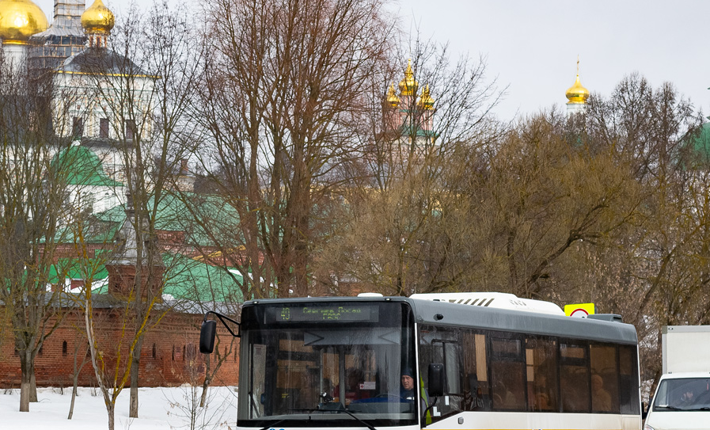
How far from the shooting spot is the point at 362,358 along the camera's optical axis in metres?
17.0

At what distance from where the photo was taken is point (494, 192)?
38.6 metres

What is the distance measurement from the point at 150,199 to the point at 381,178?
1161 centimetres

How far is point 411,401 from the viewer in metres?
16.8

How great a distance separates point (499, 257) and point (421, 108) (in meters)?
11.5

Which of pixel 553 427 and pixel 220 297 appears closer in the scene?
pixel 553 427

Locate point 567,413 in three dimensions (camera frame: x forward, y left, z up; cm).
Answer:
(2049, -313, -293)

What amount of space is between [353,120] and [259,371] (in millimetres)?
27642

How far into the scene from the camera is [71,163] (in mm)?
51260

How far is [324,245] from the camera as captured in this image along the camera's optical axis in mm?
40221

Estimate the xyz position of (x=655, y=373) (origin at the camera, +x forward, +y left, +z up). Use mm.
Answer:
(47835, -10354, -5446)

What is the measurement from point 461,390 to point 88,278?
63.3 feet

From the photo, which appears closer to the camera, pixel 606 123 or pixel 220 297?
pixel 220 297

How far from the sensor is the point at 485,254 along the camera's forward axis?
123 ft

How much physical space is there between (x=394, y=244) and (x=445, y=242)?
4.78 ft

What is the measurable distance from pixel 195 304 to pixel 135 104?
1402 cm

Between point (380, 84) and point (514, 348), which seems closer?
point (514, 348)

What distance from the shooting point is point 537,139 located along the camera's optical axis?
39.8 m

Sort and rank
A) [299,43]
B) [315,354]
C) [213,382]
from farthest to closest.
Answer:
[213,382]
[299,43]
[315,354]

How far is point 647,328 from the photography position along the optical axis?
154 feet

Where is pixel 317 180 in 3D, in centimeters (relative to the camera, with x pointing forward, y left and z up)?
(4431, 120, 108)

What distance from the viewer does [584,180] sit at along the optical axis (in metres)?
39.3

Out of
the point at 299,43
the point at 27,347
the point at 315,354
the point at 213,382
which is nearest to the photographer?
the point at 315,354
